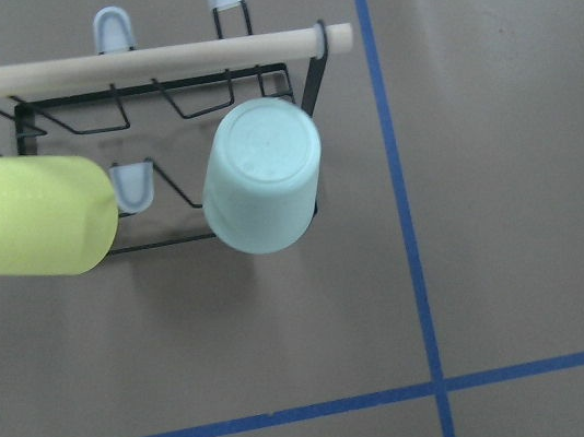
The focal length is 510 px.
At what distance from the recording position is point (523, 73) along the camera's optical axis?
454 mm

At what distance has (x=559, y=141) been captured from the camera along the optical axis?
1.465 ft

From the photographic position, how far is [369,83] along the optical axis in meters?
0.444

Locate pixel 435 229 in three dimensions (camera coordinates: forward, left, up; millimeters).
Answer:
(428, -119, -9)

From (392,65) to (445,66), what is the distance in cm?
4.7

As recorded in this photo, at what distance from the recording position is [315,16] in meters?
0.451

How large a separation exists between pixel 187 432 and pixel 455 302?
0.236 metres

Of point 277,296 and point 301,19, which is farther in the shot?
point 301,19

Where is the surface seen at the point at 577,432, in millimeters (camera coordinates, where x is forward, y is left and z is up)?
(411, -226, -169)

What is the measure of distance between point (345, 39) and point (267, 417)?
287 mm

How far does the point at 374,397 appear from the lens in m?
0.405

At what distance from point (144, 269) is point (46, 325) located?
8.8cm

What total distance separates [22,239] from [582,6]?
499 millimetres

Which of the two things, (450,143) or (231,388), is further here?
(450,143)

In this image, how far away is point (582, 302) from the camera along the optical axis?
42.7cm

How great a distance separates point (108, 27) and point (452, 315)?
0.328 m

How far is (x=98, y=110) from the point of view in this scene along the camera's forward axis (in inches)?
16.73

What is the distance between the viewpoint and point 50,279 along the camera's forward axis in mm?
401

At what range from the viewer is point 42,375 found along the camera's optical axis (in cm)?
39.0

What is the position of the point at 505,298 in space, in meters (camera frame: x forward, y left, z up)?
(0.423, -0.174, -0.066)

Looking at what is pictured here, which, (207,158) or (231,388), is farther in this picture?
(207,158)
